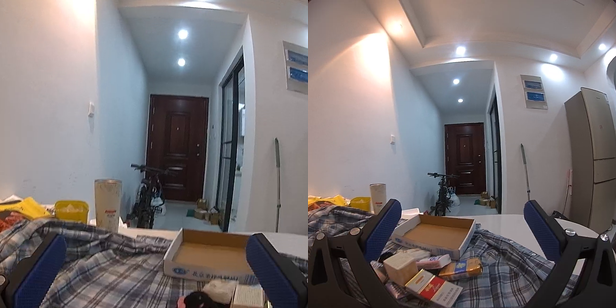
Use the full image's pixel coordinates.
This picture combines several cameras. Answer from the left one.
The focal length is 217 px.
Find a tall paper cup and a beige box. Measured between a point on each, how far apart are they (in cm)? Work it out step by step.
Tall paper cup: at (108, 204), depth ~ 59.6 cm
Beige box: at (245, 304), depth ~ 22.3 cm
Gap across the image ~ 26.1 cm
Depth gap = 59.6 - 22.3 = 37.3 cm
Total distance = sqrt(gap across the image**2 + depth gap**2) = sqrt(26.1**2 + 37.3**2) = 45.5 cm
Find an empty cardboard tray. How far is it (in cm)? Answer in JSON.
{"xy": [210, 256], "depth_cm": 49.9}
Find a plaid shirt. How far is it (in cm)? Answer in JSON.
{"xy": [100, 279], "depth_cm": 38.3}
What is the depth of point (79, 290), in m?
0.333
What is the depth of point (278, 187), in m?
1.587
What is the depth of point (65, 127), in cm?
114.3
